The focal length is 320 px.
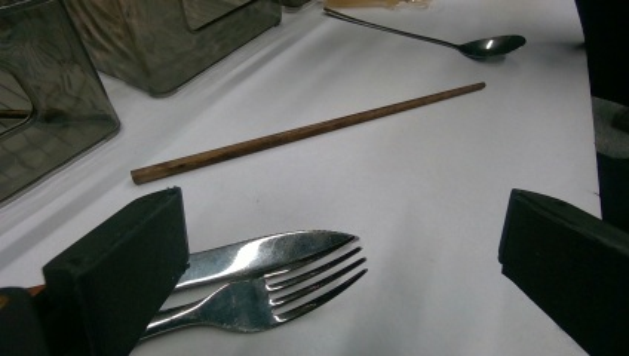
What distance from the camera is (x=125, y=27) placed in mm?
184

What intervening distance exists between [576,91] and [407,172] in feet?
0.605

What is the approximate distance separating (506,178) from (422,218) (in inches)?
2.60

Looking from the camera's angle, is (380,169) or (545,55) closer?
(380,169)

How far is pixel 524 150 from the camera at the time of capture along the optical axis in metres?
0.208

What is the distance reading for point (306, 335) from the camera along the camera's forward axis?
0.416ft

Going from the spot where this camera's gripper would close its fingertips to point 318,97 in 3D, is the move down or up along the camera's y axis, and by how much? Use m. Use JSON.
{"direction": "up", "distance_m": 0.065}

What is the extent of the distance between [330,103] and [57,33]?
5.96 inches

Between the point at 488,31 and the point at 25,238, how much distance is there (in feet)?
1.281

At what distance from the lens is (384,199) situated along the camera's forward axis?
174mm

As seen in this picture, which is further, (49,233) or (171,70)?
(171,70)

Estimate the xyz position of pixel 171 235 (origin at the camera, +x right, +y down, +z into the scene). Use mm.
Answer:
(-34, 13, 76)

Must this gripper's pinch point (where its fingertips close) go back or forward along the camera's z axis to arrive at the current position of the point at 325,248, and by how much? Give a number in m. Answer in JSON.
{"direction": "forward", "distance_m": 0.036}

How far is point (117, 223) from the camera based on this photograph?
6.8 centimetres

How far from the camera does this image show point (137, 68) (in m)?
0.203

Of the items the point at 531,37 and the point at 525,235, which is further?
the point at 531,37

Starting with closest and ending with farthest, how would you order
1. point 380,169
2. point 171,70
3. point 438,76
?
point 380,169 → point 171,70 → point 438,76

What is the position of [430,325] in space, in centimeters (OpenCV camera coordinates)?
(4.8, 6.1, 13.3)

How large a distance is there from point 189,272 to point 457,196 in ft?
0.469

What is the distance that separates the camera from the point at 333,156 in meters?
0.192

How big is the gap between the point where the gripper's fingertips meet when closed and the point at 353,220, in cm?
5.3

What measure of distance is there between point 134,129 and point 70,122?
3.4 centimetres

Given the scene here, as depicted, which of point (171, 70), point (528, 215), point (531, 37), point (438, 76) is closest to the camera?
point (528, 215)

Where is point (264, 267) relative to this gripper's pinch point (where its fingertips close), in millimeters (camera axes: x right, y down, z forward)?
(-31, 32, 27)

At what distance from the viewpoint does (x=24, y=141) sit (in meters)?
0.149

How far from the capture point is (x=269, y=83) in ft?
0.772

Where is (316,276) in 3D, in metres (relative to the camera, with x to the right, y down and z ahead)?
(0.001, 0.043, 0.142)
